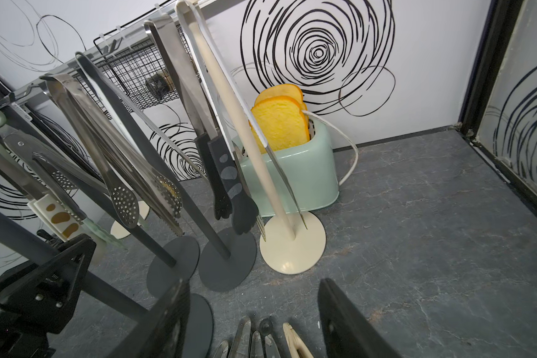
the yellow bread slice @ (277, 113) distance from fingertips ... 32.7 centimetres
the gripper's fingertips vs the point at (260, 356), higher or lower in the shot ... higher
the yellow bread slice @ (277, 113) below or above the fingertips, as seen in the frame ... above
